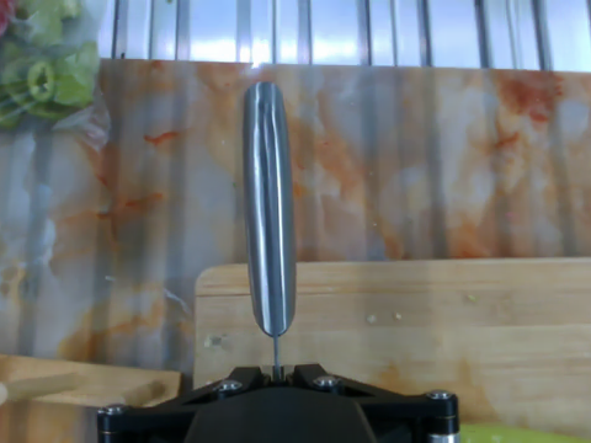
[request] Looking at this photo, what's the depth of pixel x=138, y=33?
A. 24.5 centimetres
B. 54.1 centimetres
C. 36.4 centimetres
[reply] C
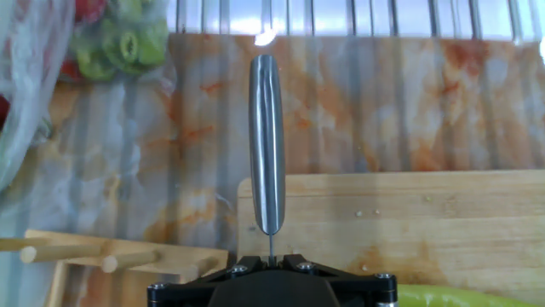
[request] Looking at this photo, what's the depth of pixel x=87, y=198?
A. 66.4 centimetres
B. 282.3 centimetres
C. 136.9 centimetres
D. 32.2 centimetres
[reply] D
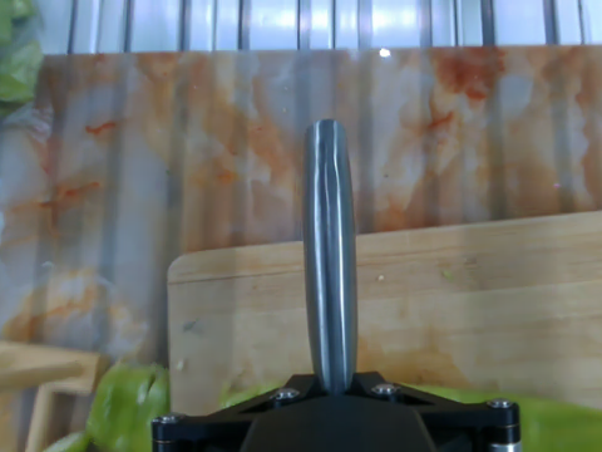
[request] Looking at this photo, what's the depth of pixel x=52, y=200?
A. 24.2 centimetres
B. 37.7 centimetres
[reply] B
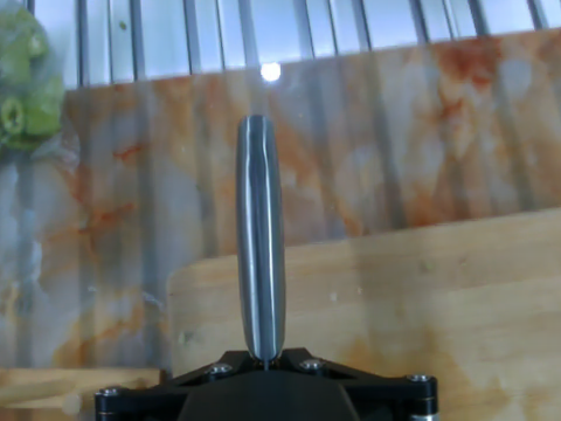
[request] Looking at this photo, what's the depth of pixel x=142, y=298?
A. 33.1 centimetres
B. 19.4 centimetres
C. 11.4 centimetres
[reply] A
